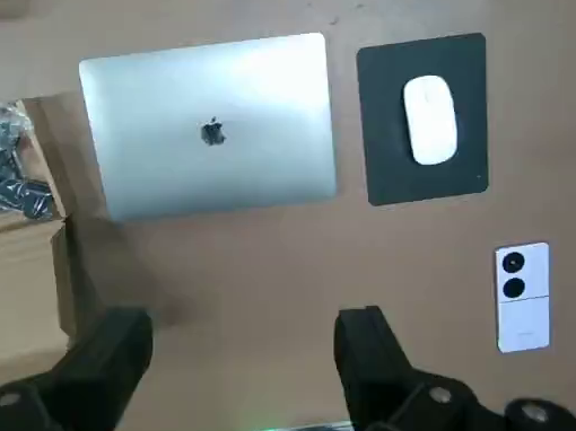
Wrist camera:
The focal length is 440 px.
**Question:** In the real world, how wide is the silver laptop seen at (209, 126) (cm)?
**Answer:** The width of the silver laptop seen at (209, 126) is 20.8 cm.

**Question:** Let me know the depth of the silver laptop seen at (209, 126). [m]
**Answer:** In this image, the depth of the silver laptop seen at (209, 126) is roughly 0.559 m.

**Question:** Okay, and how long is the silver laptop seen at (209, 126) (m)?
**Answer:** In the real world, the longest dimension of the silver laptop seen at (209, 126) is about 0.305 m.

